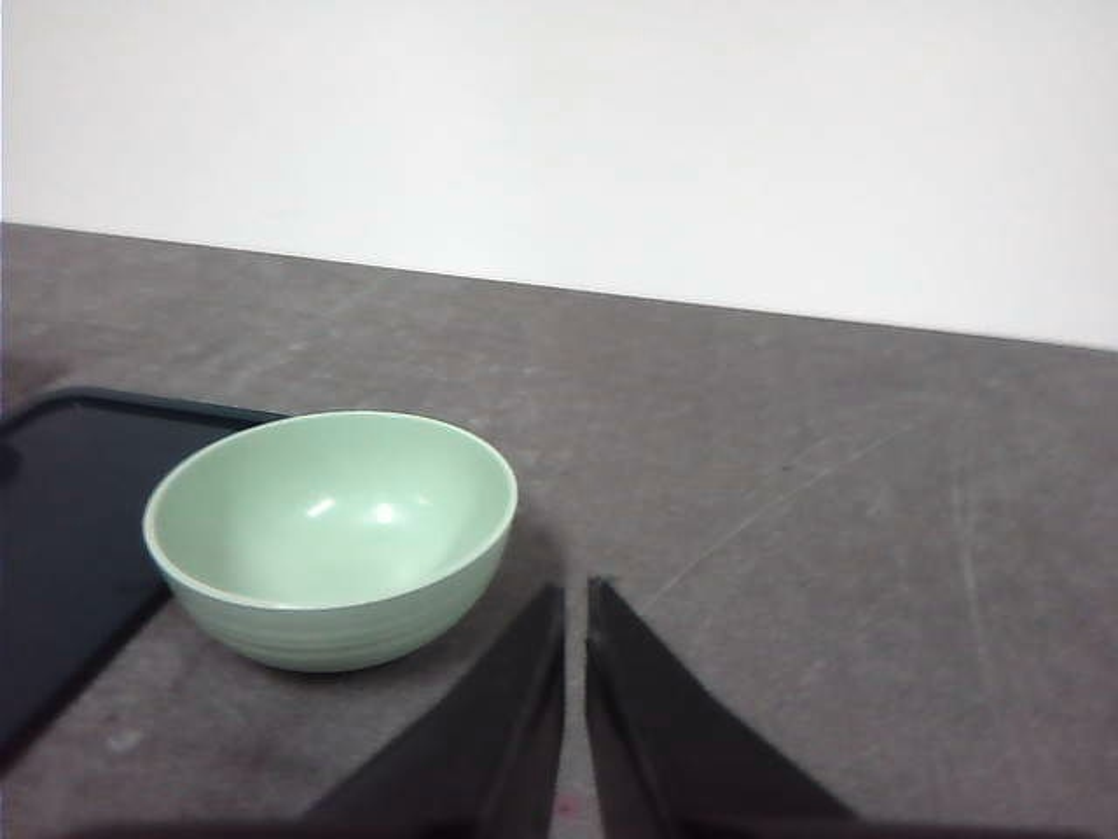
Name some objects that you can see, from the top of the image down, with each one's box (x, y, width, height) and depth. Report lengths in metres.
1. black tray: [0, 388, 280, 381]; 0.402 m
2. light green bowl: [143, 411, 374, 260]; 0.369 m

